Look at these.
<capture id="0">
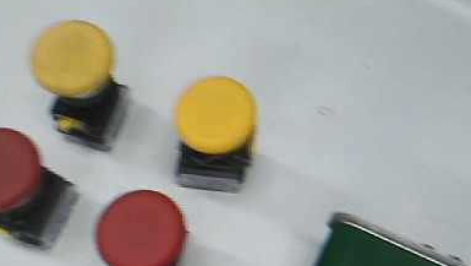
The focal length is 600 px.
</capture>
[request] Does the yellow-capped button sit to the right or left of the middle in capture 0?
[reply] left
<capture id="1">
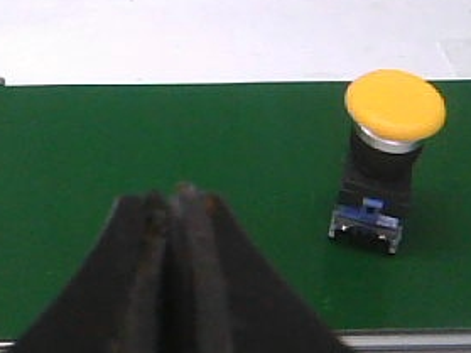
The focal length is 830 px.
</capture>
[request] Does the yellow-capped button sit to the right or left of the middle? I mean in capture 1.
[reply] right
